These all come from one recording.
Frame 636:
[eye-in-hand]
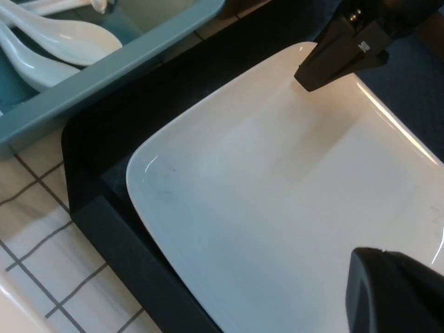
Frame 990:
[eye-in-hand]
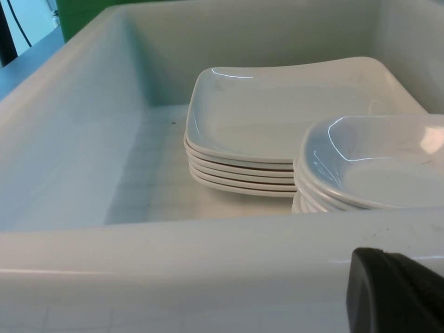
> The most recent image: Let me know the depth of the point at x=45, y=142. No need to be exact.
The camera is 32 cm from the point at x=45, y=142.
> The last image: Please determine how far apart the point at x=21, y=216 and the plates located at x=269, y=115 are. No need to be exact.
Around 27 cm.
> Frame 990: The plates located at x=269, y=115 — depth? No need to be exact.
Approximately 46 cm.
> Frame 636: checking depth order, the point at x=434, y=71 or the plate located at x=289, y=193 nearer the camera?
The plate located at x=289, y=193 is in front.
